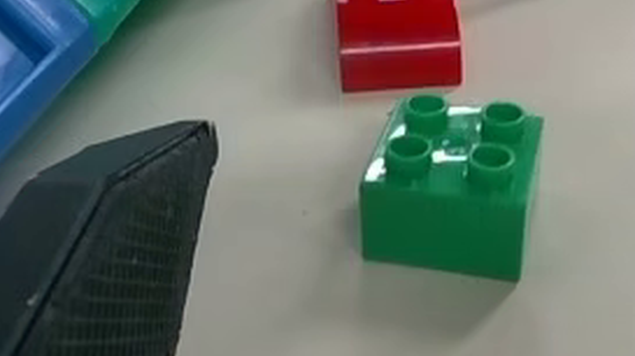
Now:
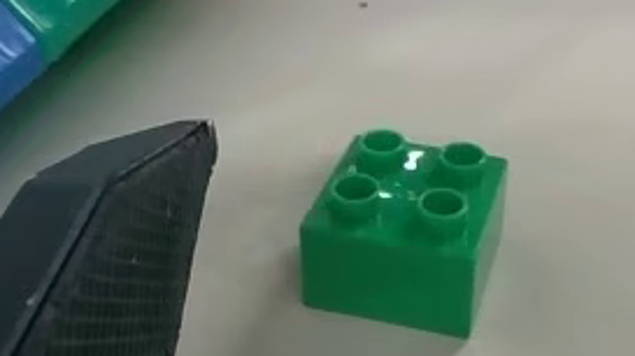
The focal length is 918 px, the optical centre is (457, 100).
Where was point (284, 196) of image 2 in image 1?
[329, 162]
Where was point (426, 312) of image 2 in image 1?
[479, 259]
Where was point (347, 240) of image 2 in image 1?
[403, 195]
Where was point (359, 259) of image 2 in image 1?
[415, 213]
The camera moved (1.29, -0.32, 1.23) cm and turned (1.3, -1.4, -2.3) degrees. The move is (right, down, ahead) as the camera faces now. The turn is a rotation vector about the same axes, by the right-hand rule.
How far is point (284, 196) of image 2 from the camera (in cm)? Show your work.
Match in image 1: (329, 162)
Lens distortion: small
With the camera's turn undone = (329, 162) rotated by (-1.3, 1.4, 2.3) degrees = (349, 178)
Parallax in x = 349 - 284 = 65 px
Pixels from centre = 349 - 457 = -108 px
Depth = (focal length * move right - pixels from centre * move ahead) / parallax = (918 * 1.29 - (-108) * 1.23) / 65 = (1184.22 - (-132.84)) / 65 = 1317.06 / 65 = 20.3 cm
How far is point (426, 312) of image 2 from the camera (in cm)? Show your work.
Match in image 1: (479, 259)
Lens distortion: small
With the camera's turn undone = (479, 259) rotated by (-1.3, 1.4, 2.3) degrees = (495, 282)
Parallax in x = 495 - 426 = 69 px
Pixels from centre = 495 - 457 = 38 px
Depth = (focal length * move right - pixels from centre * move ahead) / parallax = (918 * 1.29 - 38 * 1.23) / 69 = (1184.22 - 46.74) / 69 = 1137.48 / 69 = 16.5 cm
